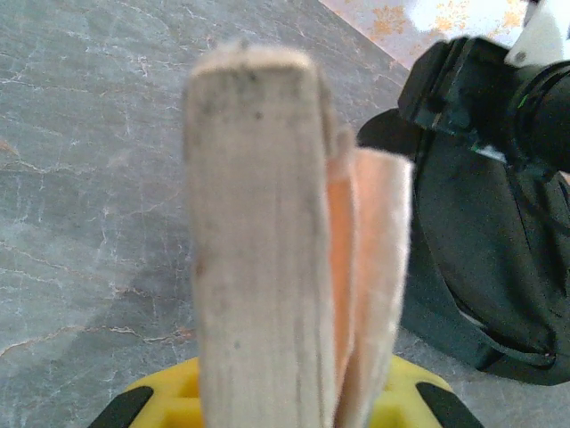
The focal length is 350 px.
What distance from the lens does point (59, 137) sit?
259mm

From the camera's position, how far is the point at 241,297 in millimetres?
57

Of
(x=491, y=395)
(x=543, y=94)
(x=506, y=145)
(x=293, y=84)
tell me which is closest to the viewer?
(x=293, y=84)

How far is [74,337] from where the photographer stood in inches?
8.63

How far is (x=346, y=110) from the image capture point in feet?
1.525

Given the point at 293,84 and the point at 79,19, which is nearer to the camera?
the point at 293,84

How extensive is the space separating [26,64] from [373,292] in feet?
1.048

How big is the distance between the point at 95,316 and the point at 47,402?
0.172 ft

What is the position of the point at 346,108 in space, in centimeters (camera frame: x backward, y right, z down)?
(-46.5, 8.7, -14.2)

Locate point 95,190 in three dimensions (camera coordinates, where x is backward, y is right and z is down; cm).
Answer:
(-25.9, -13.7, -1.8)

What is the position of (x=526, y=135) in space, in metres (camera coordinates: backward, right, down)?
(-0.191, 0.135, -0.044)

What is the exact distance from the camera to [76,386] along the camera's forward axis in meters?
0.211

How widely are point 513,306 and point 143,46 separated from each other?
0.449m

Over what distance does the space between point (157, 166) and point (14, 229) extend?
109mm

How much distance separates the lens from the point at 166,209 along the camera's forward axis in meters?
0.282

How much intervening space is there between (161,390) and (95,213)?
0.705 ft

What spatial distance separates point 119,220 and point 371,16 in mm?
505

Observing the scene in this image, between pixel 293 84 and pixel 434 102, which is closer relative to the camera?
pixel 293 84

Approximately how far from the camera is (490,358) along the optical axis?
375 millimetres

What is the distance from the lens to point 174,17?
36.3 centimetres

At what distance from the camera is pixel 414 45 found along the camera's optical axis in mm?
577

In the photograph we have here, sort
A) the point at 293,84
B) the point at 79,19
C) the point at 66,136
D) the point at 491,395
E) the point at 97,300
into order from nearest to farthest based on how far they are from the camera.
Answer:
the point at 293,84
the point at 97,300
the point at 66,136
the point at 79,19
the point at 491,395

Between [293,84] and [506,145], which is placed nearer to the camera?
[293,84]
